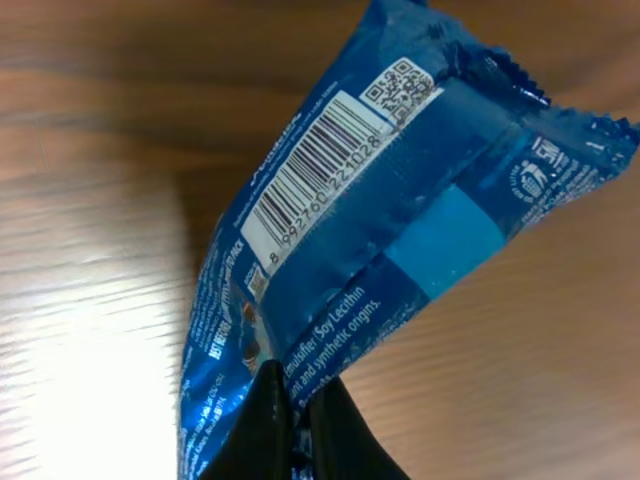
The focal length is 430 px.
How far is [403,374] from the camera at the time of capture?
17.8cm

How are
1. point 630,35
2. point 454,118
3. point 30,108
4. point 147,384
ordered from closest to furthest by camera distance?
1. point 454,118
2. point 30,108
3. point 147,384
4. point 630,35

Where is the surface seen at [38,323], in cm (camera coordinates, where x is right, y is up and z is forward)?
(-8.8, -2.6, 12.8)

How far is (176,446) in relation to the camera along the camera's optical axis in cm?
15.1

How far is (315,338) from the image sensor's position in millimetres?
72

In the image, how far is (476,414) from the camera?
0.641ft

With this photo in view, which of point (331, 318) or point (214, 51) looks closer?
point (331, 318)

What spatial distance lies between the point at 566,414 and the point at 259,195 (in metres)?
0.20

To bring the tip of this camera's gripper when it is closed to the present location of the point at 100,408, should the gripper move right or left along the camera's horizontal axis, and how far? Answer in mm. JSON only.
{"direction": "left", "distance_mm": 66}

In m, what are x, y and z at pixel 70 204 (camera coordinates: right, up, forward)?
(-0.075, 0.011, 0.124)

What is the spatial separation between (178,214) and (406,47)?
3.55 inches

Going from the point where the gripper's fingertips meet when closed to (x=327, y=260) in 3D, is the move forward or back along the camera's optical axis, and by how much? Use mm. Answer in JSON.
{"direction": "back", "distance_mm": 22}

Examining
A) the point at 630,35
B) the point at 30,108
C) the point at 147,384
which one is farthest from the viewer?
the point at 630,35

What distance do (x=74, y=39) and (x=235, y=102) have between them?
4.8 centimetres

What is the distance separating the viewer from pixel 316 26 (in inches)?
5.43

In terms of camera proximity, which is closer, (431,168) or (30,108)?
(431,168)

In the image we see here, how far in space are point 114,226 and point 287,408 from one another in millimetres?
90

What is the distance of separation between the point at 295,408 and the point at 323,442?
0.037ft

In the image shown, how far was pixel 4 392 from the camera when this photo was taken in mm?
129

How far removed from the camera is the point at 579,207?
0.622ft

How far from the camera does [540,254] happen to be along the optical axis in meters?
0.19

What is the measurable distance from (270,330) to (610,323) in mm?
194

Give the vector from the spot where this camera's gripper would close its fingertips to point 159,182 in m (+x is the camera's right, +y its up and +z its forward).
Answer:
(-0.043, 0.053, 0.037)

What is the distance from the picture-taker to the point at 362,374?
0.17 meters

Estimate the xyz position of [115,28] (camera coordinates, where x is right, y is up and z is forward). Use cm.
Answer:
(-5.9, 6.1, 11.9)

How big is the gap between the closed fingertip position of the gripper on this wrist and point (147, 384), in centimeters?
7.3

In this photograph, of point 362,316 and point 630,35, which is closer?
point 362,316
